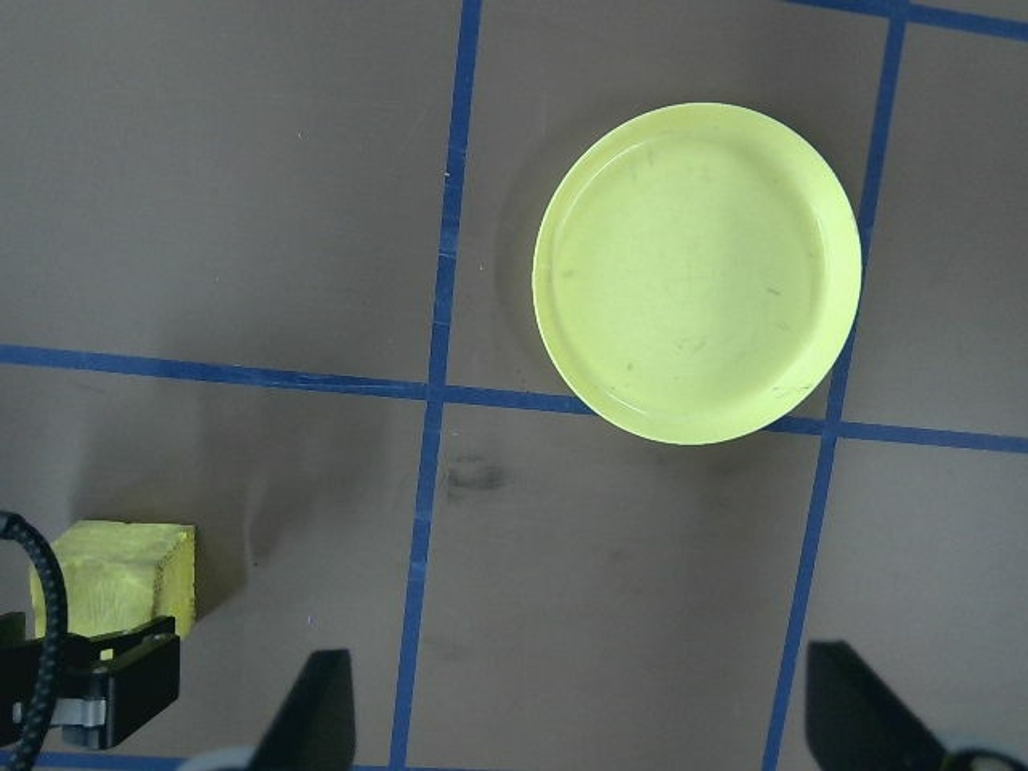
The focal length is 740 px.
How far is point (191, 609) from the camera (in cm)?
41.8
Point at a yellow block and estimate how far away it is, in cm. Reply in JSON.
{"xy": [130, 574], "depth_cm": 36.0}
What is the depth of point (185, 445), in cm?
41.0
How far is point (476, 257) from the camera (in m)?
0.41
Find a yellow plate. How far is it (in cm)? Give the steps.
Location: (697, 265)
Opposite edges: (697, 105), (697, 442)
Size in the image = 442 − 105 = 337 px
Real size ≈ 18.4 cm
Distance from the camera = focal length × real size ÷ size in the image = 740 × 18.4 ÷ 337 = 40.4 cm
